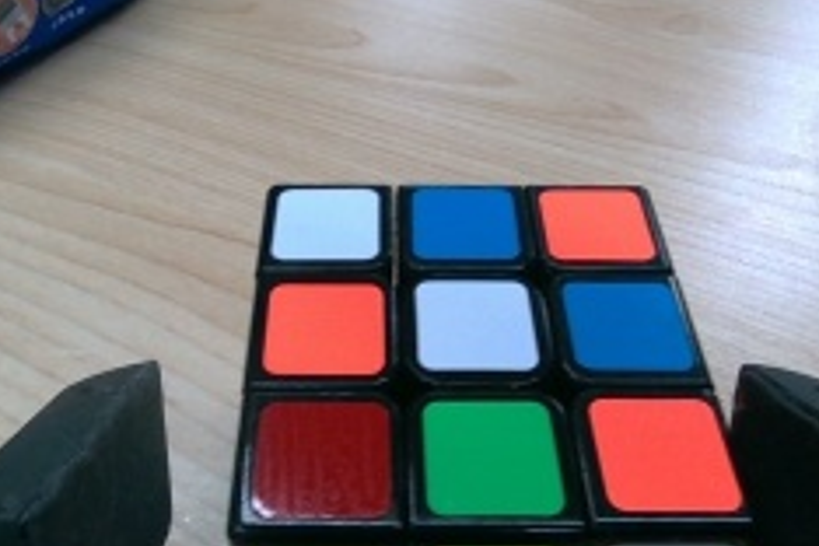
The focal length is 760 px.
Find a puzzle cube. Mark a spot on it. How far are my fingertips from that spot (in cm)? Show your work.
Where the fingertips would meet: at (442, 404), depth ≈ 11.2 cm
Puzzle cube: at (474, 414), depth ≈ 7.5 cm
Forward = object depth - fingertip depth = 7.5 - 11.2 = -3.7 cm
Right of the fingertips ≈ 0.0 cm
Down from the fingertips ≈ -0.1 cm
Total distance = √(forward² + right² + down²) = √((-3.7)² + 0.0² + (-0.1)²) = 3.7 cm
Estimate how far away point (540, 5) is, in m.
0.26
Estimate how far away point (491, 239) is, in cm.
8.9
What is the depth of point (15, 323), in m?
0.17
